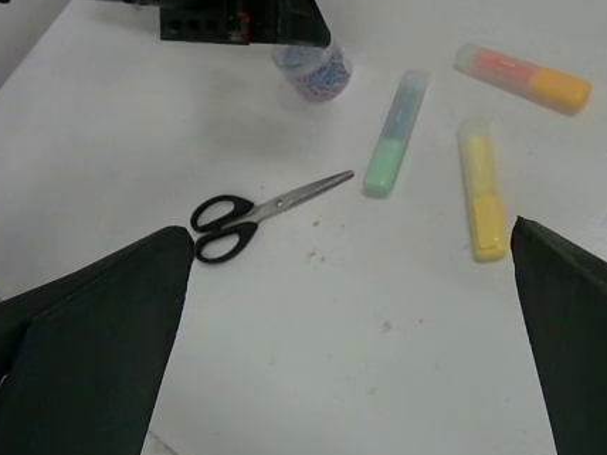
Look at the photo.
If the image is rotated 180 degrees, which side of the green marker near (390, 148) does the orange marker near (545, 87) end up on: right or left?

Left

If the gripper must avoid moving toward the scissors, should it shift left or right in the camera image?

Right

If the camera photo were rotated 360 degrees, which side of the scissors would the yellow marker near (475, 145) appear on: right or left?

Right

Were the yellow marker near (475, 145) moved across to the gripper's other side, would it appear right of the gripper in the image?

No

